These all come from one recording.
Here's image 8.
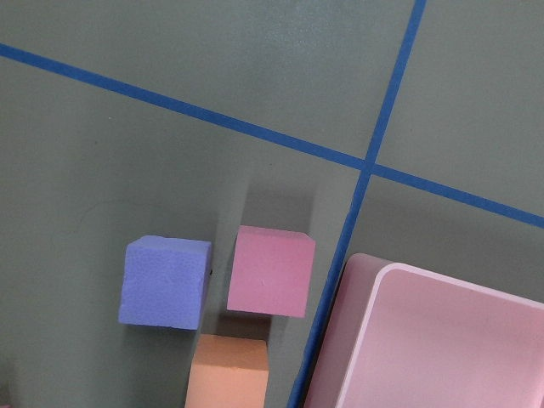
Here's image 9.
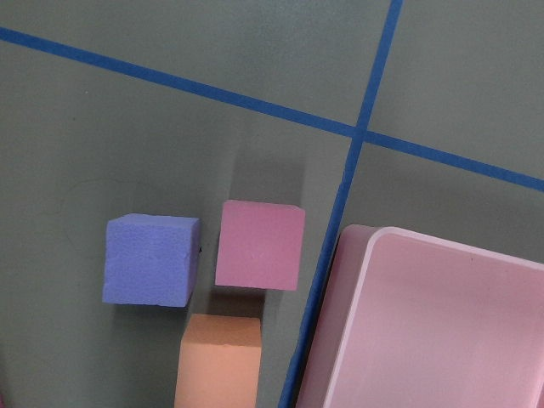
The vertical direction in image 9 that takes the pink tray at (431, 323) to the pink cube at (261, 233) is up.
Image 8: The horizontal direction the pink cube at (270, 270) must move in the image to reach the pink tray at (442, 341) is right.
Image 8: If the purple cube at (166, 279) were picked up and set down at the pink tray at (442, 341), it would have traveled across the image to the right.
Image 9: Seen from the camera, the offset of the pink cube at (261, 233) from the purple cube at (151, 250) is 3.0 inches right, 0.5 inches up and 0.2 inches forward.
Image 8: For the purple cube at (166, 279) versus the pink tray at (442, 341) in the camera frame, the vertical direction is up.
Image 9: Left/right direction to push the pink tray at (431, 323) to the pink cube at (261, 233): left.
